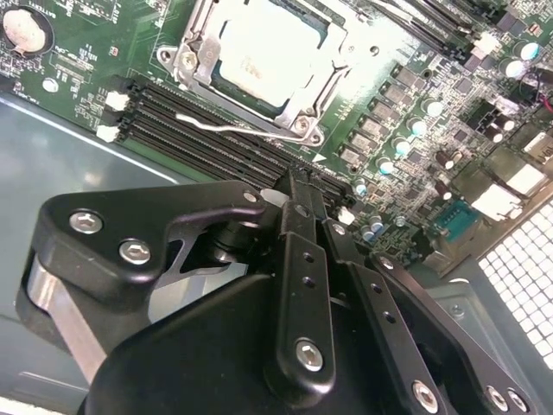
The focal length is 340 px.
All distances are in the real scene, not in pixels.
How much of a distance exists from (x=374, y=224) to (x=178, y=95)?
0.14m

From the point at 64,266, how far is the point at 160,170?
0.15 m

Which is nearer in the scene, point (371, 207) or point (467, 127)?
point (467, 127)

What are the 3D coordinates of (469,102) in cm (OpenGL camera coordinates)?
(10.9, 5.8, -18.9)

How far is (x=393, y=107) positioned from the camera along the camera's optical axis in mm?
190

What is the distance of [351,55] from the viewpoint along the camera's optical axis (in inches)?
6.87

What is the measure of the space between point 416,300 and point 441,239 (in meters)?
0.15

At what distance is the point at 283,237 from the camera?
99mm

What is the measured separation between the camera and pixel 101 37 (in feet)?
0.58

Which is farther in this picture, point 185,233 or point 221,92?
point 221,92

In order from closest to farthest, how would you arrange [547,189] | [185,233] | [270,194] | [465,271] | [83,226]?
1. [83,226]
2. [185,233]
3. [270,194]
4. [547,189]
5. [465,271]

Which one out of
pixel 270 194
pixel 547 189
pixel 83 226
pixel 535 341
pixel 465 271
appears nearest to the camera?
pixel 83 226

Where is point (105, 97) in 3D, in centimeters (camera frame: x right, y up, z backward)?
(-9.6, 6.2, -19.3)

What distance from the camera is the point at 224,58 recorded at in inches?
6.83

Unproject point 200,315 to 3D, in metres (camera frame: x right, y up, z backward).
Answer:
(-0.015, -0.022, -0.068)

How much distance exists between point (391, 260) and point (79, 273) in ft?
0.32

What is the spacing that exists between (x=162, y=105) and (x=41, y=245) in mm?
144

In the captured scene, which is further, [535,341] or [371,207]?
[371,207]

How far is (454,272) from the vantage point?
215 millimetres

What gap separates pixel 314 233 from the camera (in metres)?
0.11

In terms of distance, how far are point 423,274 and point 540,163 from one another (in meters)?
0.10

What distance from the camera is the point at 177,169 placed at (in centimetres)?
21.6

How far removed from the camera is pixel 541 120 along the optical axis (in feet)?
0.61
